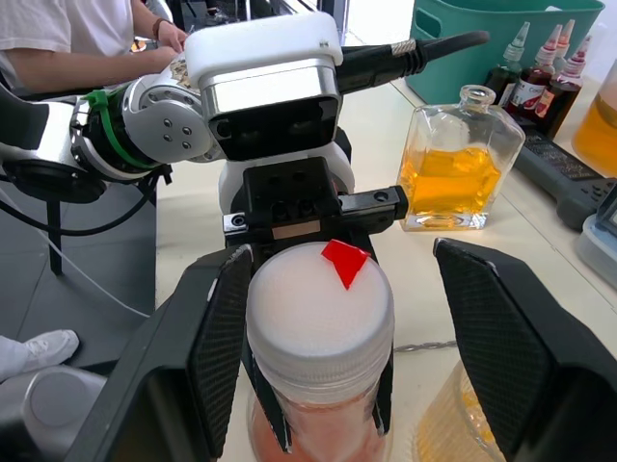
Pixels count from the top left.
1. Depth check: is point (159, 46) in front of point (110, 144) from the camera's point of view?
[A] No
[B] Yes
A
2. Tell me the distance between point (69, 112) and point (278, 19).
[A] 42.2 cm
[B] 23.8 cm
B
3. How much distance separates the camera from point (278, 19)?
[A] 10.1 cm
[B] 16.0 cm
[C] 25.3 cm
A
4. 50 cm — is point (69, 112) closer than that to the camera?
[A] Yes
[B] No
A
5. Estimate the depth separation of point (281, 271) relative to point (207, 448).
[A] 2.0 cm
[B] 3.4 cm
B
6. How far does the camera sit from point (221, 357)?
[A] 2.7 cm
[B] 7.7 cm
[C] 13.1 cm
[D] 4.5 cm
B
